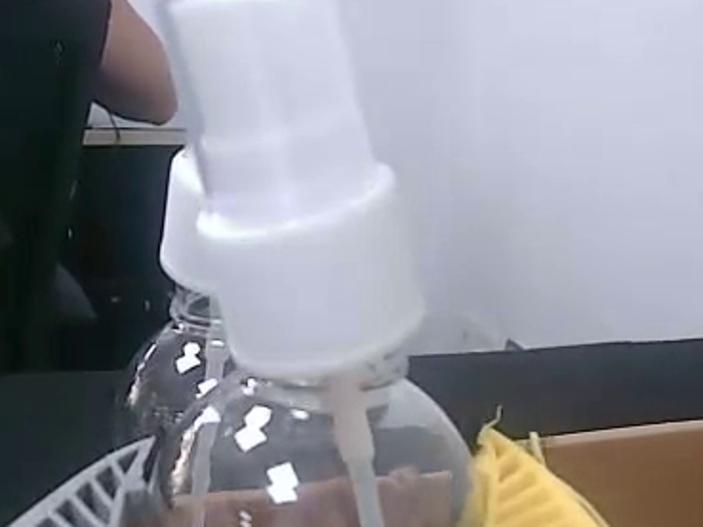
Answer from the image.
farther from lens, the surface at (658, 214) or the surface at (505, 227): surface at (505, 227)
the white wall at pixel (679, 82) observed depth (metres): 1.01
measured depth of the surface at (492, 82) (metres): 1.42
